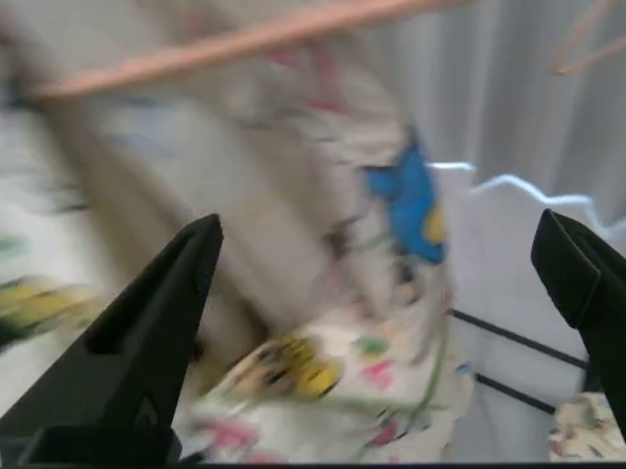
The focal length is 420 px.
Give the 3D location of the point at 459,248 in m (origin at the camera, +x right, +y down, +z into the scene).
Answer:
(0.446, 0.042, 1.243)

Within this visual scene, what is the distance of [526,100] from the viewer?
1.112 meters

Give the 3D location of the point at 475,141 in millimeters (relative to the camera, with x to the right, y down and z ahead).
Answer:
(528, -303, 1325)

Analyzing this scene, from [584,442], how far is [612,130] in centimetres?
84.7

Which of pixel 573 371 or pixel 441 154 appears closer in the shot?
pixel 573 371

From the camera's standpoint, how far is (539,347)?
3.339 ft

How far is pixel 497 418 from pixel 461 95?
898 mm

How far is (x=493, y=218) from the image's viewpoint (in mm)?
1283

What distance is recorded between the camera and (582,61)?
948 mm

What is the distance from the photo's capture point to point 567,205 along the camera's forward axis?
1.240 metres

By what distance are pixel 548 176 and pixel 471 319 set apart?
527 mm

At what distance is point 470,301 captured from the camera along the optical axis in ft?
3.716

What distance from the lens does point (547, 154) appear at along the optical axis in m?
1.192

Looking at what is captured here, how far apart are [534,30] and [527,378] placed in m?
0.847

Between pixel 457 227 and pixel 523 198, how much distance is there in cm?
24.3

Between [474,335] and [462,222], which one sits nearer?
[474,335]

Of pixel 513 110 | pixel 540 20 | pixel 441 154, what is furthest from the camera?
pixel 441 154

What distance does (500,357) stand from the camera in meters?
1.026

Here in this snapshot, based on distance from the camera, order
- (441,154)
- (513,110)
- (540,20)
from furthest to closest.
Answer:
(441,154), (513,110), (540,20)

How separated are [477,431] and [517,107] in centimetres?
86.4

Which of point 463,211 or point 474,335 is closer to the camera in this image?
point 474,335

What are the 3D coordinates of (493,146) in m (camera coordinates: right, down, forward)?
(0.568, -0.276, 1.275)

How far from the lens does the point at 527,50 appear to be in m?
1.012
